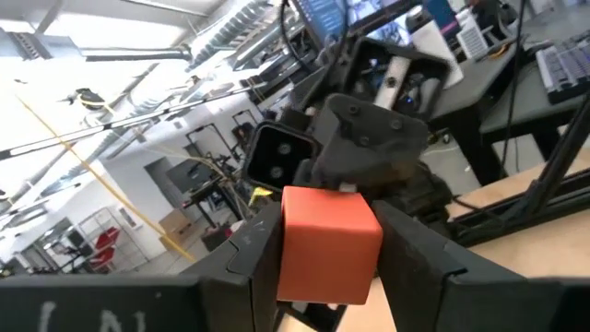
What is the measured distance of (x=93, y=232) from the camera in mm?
5327

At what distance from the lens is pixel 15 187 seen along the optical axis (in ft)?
14.810

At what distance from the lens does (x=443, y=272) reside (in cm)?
6.0

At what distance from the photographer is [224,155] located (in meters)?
5.441

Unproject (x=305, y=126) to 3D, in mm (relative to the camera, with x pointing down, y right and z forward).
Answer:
(-32, 6, 226)

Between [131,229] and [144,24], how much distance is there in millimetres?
3706

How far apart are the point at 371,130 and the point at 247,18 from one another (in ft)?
15.388

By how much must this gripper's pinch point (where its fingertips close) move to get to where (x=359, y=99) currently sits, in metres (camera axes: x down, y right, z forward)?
(-0.064, 0.030, 0.084)

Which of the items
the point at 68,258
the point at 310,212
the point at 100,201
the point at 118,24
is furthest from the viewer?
the point at 100,201

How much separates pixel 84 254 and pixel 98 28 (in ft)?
12.685

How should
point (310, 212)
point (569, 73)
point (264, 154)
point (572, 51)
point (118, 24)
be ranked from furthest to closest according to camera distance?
point (118, 24)
point (572, 51)
point (569, 73)
point (264, 154)
point (310, 212)

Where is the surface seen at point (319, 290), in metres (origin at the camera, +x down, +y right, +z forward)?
(0.039, 0.007, 0.096)

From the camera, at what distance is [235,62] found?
5.301 m

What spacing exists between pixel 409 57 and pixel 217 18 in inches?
182.76

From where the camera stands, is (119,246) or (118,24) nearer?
(118,24)

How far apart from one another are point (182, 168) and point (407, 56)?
4.446 metres

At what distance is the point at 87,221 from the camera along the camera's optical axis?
5327 mm

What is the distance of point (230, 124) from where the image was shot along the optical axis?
554.8cm

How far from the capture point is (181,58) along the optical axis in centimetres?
424.9

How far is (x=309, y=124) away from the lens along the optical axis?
0.746ft

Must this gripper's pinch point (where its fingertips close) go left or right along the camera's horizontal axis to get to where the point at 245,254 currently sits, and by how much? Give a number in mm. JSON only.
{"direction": "left", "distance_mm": 22}

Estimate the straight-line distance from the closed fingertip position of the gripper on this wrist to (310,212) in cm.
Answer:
1.4

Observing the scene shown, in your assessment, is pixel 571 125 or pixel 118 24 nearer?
pixel 571 125

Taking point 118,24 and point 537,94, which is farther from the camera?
point 118,24

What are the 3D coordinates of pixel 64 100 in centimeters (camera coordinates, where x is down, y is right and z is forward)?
(-92.7, -318.8, 403.4)

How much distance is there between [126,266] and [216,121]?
125.04 inches

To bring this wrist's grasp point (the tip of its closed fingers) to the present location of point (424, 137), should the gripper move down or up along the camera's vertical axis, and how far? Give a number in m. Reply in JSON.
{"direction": "up", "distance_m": 0.036}
